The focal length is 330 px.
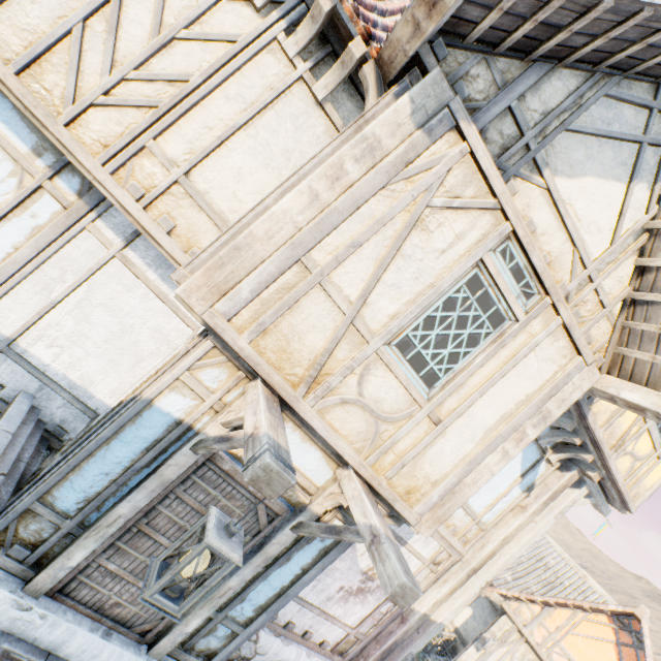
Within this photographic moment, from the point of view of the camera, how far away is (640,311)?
162 inches

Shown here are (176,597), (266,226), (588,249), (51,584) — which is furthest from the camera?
(588,249)

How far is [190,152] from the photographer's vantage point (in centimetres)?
359

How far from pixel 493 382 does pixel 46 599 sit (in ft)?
16.6

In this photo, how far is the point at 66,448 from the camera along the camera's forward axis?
3.60 metres

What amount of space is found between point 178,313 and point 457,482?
13.6 feet

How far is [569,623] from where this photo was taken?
32.4ft

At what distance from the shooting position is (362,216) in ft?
9.91

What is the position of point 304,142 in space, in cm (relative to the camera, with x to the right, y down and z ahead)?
(-31, -219, 383)

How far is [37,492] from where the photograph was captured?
3.02 m

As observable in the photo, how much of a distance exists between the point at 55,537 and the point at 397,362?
3716 mm

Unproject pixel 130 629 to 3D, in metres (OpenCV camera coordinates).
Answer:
(-2.14, 3.21, 3.54)

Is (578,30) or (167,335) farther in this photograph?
(167,335)

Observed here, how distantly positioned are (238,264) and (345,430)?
1.97 m

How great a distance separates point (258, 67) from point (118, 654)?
6316 millimetres

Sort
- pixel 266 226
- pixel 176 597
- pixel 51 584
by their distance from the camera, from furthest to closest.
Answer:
1. pixel 51 584
2. pixel 266 226
3. pixel 176 597

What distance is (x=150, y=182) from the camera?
3561 mm

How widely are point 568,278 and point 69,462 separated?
223 inches

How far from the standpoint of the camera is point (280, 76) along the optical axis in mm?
3633

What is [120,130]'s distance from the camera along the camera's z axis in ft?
11.1

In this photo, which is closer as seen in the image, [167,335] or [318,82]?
[318,82]

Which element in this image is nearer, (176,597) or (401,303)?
(176,597)

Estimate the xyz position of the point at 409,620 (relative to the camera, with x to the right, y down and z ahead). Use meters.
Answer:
(1.47, 5.39, 6.14)
